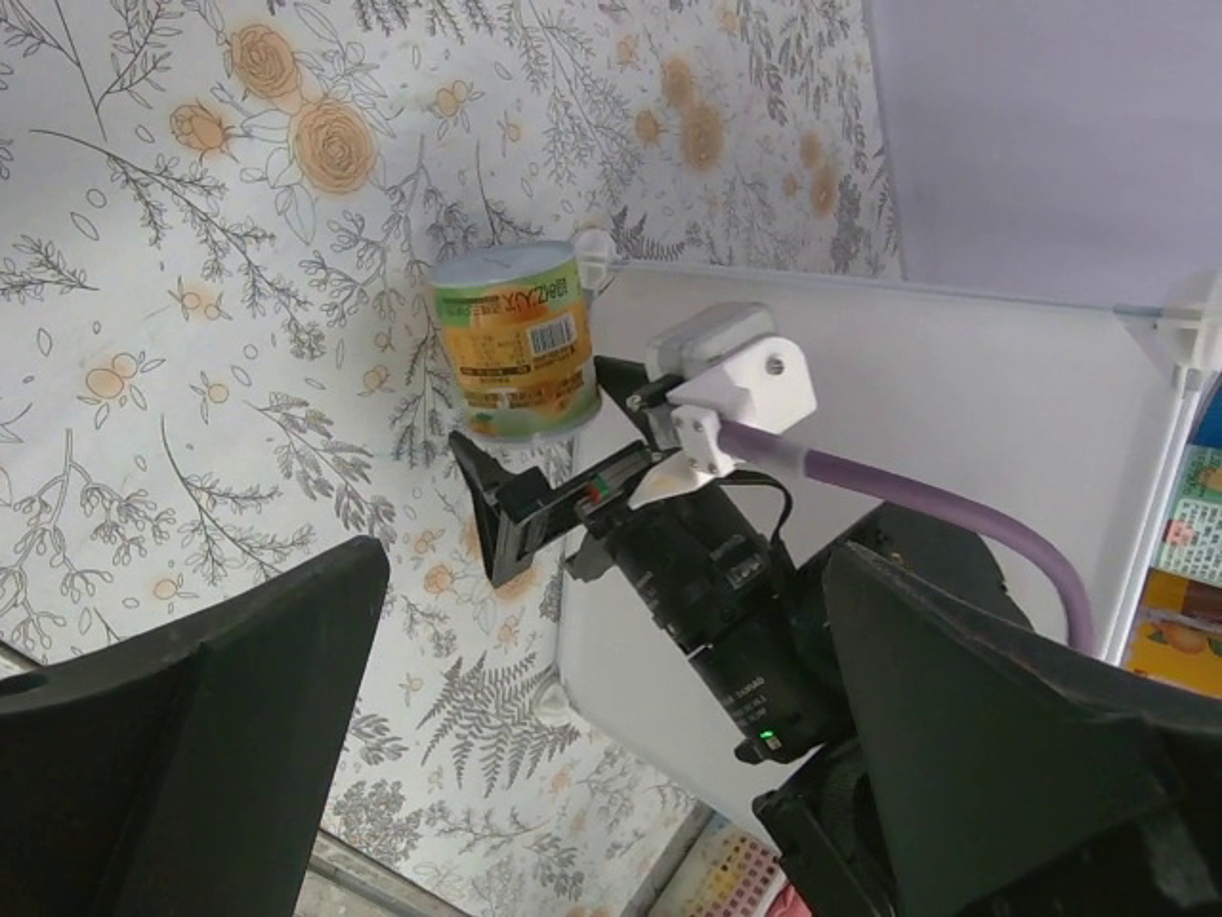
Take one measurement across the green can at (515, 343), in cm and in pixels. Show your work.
Real size ≈ 7.0 cm
Endpoints: (447, 356), (588, 331)
Size in pixels = sqrt((588 - 447)^2 + (356 - 331)^2) = 143 px
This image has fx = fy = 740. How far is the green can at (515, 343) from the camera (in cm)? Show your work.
Depth = focal length * real size / size in pixels = 740 * 7.0 / 143 = 36.2 cm
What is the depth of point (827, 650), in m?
0.257
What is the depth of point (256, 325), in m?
0.324
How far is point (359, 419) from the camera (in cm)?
37.1
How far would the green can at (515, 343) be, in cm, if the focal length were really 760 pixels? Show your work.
Depth = focal length * real size / size in pixels = 760 * 7.0 / 143 = 37.2 cm
